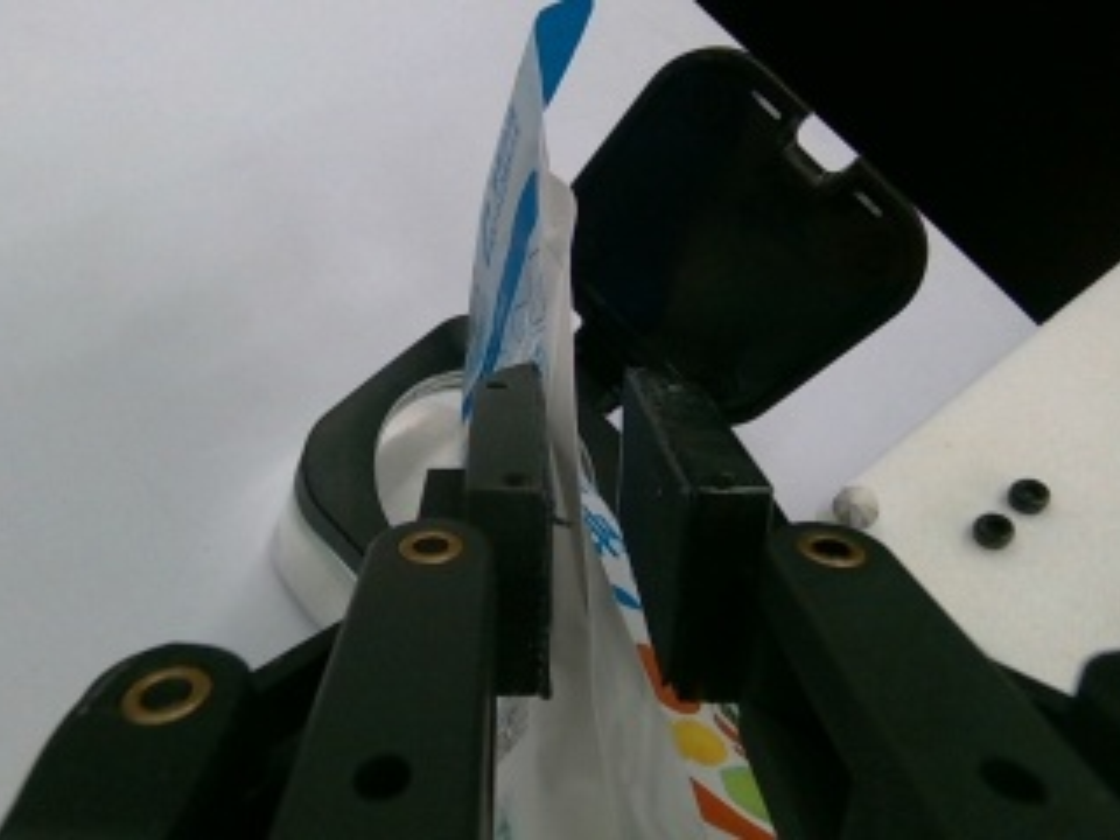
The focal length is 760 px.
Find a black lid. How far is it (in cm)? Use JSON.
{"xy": [747, 253], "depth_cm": 17.1}
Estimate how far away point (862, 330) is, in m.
0.17
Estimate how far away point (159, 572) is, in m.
0.22
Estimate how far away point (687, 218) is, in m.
0.17
